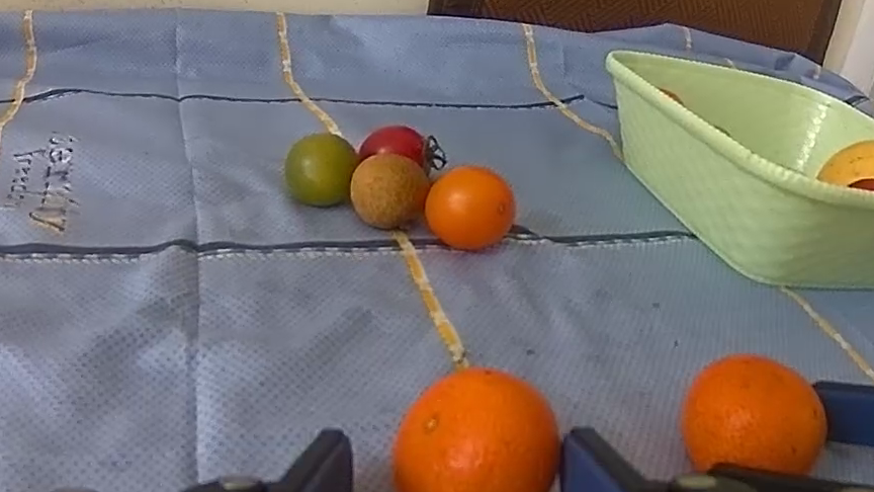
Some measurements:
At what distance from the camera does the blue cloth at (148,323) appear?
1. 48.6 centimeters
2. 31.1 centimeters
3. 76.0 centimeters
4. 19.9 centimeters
4.
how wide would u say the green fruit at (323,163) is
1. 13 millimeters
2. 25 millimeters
2.
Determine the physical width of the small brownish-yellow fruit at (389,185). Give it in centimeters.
2.7 centimeters
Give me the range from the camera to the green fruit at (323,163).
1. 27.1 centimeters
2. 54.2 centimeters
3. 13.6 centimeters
1.
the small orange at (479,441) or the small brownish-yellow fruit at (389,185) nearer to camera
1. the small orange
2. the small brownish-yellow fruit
1.
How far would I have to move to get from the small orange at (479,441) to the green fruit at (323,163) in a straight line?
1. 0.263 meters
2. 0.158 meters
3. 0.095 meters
2.
